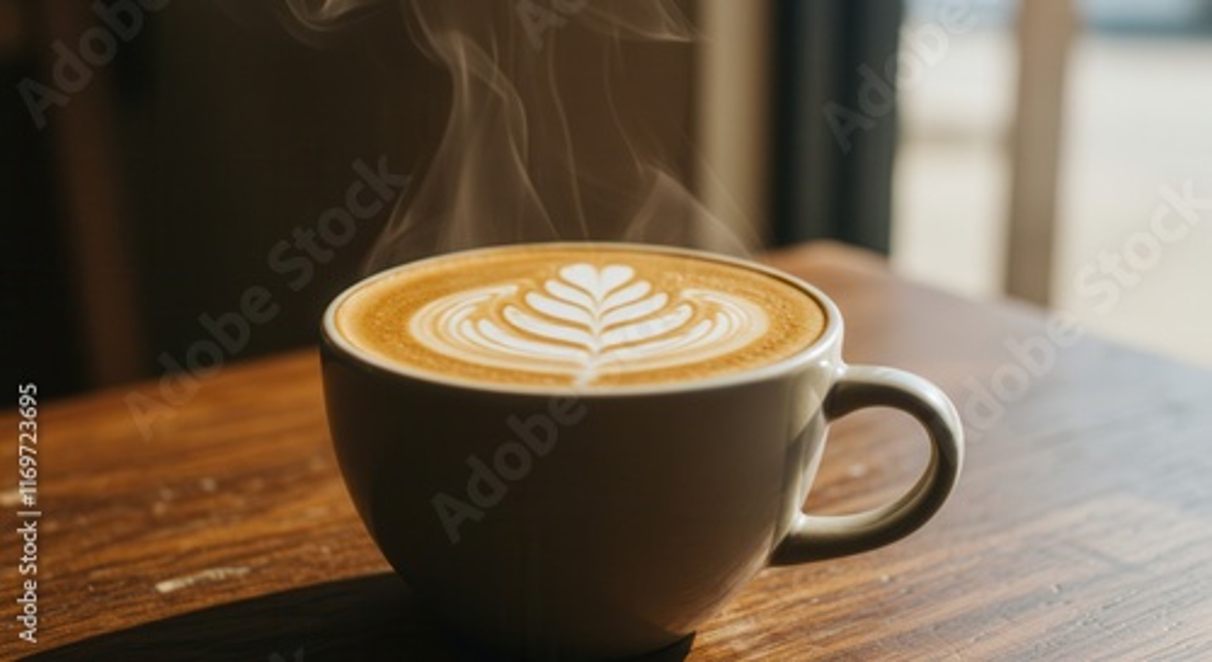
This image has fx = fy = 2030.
### distance from camera to the cup rim located at (x=592, y=391)? Answer in a sentence.
The camera sees the cup rim located at (x=592, y=391) at a depth of 36.3 centimetres.

### How far away from the viewer does the cup handle located at (x=907, y=505) sit? Answer in a sentence.
The depth at the cup handle located at (x=907, y=505) is 40.1 centimetres.

### Would you say pixel (x=597, y=517) lies more than 60 centimetres from where the camera is?
No.

### How far away from the viewer does the milk foam located at (x=578, y=316) sit? Answer in a sentence.
The distance between the lens and the milk foam located at (x=578, y=316) is 41.7 centimetres.

### Where along the depth axis is pixel (x=641, y=493), counting from the camera? Answer in a sentence.
As far as I can tell, pixel (x=641, y=493) is 36.9 centimetres from the camera.

### The coffee cup located at (x=599, y=437) — depth? Answer in a sentence.
The range from the camera to the coffee cup located at (x=599, y=437) is 36.5 centimetres.

### How much distance separates the camera from pixel (x=110, y=471)? Answer in a sentence.
The depth at pixel (x=110, y=471) is 50.5 centimetres.

